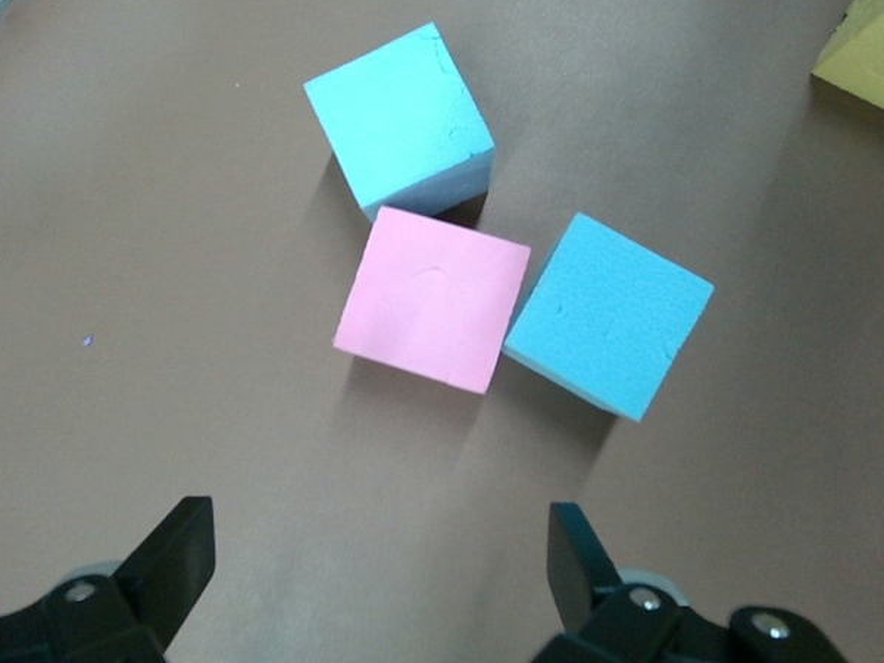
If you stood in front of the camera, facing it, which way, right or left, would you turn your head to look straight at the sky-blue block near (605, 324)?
left

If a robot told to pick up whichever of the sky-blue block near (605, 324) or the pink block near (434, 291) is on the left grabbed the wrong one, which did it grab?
the sky-blue block

